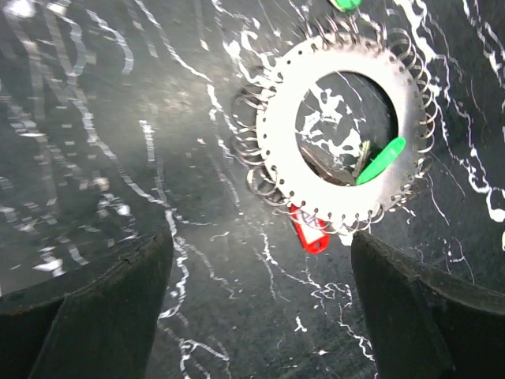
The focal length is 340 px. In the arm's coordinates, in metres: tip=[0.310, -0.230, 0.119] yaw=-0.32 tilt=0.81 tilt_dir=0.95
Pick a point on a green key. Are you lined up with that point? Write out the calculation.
Green key: pixel (394, 148)
Spot straight below the gripper: (221, 202)
Offset right in the image ≈ 0.124 m
Offset up in the image ≈ 0.038 m
Image right, in the arm's axes = (cos(yaw), sin(yaw)) = (cos(-0.32), sin(-0.32)) = (0.949, -0.315)
Image up, in the arm's axes = (-sin(yaw), cos(yaw)) = (0.315, 0.949)
Move = offset right × image right + offset up × image up = 0.124 × (0.949, -0.315) + 0.038 × (0.315, 0.949) = (0.130, -0.003) m
New position = tip + move = (0.310, -0.230) + (0.130, -0.003) = (0.440, -0.233) m
Length of the move = √(0.130² + (-0.003)²) = 0.130 m
Lined up (within 0.02 m)? 0.130 ≥ 0.02, so no
